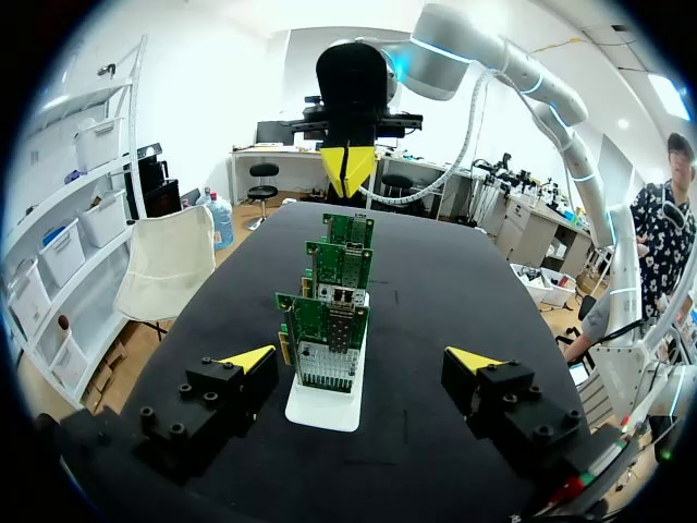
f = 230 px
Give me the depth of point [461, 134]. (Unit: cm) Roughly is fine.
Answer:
237 cm
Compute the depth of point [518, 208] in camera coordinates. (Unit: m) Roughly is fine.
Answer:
1.62 m
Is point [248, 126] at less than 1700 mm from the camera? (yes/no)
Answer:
No
